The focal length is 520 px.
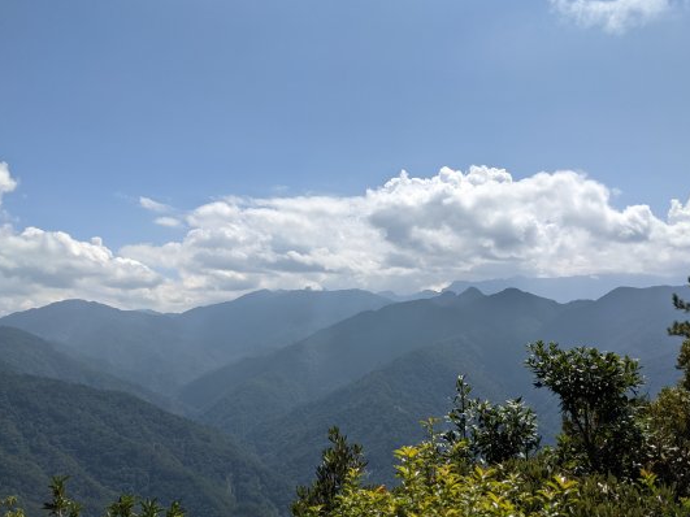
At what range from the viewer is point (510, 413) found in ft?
55.8

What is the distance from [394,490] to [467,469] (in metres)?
4.14

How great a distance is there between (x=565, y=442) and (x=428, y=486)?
24.1ft

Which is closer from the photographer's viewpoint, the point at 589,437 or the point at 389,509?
the point at 389,509

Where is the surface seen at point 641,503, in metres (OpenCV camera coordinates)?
(5.13, 4.25, 9.01)

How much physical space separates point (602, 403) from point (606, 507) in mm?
5355

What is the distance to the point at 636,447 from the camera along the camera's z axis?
12723mm

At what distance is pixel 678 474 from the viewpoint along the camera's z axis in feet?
38.7

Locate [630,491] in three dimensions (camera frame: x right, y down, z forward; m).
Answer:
(5.06, 4.13, 9.21)

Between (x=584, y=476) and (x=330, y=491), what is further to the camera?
(x=330, y=491)

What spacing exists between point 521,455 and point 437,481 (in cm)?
1014

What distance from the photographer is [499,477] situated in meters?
12.3

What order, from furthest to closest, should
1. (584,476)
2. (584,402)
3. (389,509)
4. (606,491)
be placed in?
(584,402) → (584,476) → (606,491) → (389,509)

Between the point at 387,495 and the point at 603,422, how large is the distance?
24.9 feet

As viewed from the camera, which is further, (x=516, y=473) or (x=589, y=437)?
(x=589, y=437)

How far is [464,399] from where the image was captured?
18020mm

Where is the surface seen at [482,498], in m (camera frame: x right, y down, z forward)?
(2.04, 3.56, 7.71)

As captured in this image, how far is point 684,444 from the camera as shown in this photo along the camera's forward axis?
12.6 meters

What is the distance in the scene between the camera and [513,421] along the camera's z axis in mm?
16810

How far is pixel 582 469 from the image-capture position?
514 inches

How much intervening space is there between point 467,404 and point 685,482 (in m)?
7.20

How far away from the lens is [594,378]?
13402 millimetres

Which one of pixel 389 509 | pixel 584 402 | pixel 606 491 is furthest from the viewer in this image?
pixel 584 402
